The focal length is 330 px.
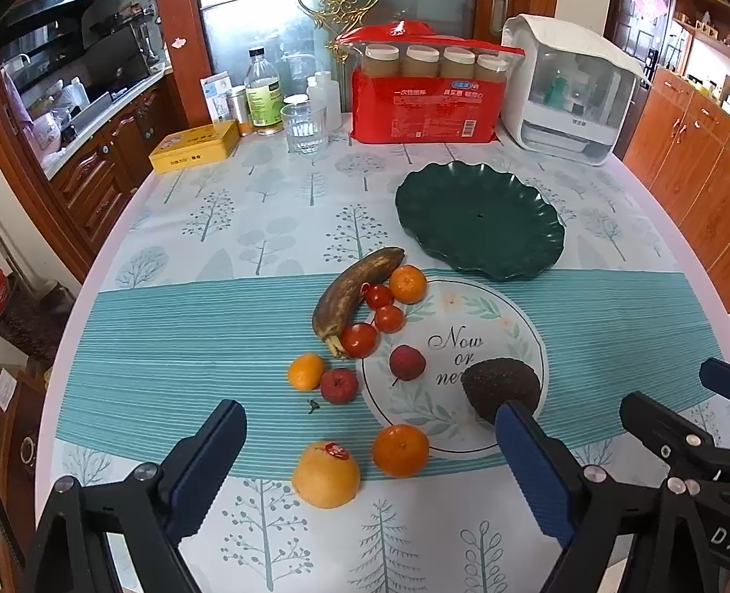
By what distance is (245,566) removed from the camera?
0.20m

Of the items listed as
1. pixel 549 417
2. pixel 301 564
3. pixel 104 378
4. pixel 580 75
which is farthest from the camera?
pixel 580 75

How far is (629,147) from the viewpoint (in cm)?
153.5

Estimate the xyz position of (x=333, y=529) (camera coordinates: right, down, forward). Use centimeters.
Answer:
(-2.7, 19.3, 22.4)

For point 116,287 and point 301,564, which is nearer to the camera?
point 301,564

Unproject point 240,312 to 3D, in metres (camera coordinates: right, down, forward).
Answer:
(-0.141, 0.017, 0.355)

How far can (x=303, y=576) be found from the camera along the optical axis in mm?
197

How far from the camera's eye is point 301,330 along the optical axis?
0.34 metres

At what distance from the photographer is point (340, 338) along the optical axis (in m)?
0.31

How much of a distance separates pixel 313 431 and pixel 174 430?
146 millimetres

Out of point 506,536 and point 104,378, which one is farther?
point 104,378

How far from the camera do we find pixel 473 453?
26.0 centimetres

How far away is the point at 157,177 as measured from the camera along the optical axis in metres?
0.56

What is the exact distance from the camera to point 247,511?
0.23m

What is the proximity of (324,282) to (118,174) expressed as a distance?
1.57 meters

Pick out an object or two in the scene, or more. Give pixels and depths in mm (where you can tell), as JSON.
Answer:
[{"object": "yellow tin", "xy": [194, 147], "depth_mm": 541}, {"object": "avocado", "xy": [501, 386], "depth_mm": 249}, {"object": "white appliance", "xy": [568, 88], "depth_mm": 473}, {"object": "brown banana", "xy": [357, 286], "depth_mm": 336}, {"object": "empty dark green plate", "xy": [480, 218], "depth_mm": 436}, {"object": "glass", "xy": [304, 128]}]

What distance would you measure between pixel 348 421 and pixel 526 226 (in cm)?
35.4

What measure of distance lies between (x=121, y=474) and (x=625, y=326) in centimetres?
62.5
